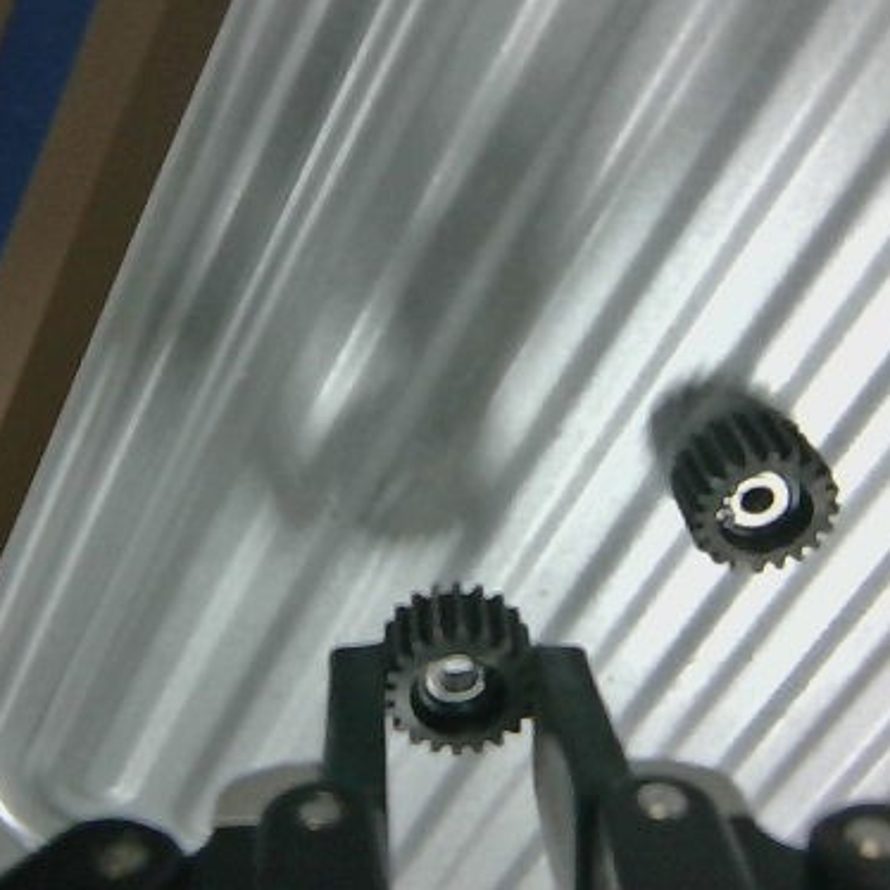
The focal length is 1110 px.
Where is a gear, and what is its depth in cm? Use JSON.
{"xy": [458, 646], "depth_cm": 14.9}
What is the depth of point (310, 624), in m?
0.180
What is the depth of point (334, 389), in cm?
16.3
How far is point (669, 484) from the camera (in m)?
0.168
